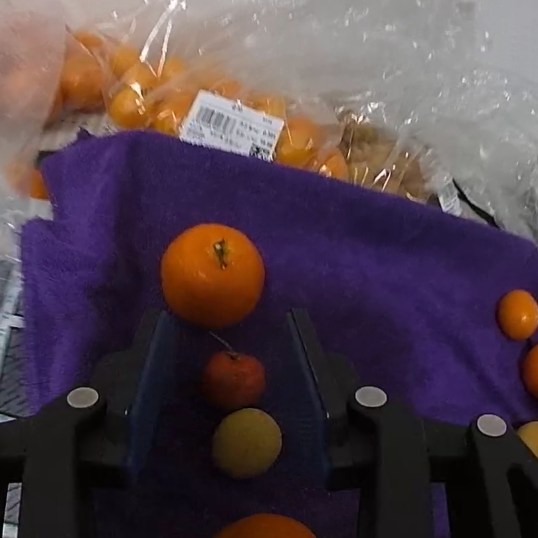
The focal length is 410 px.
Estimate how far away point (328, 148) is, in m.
0.276
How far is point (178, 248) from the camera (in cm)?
15.8
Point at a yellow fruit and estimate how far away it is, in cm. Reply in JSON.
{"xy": [244, 441], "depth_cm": 12.1}
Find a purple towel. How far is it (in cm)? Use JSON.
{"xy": [365, 260], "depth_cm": 23.4}
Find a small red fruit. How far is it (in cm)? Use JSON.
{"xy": [233, 379], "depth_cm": 13.6}
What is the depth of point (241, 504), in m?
0.120
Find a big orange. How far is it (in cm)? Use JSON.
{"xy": [212, 274], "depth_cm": 15.1}
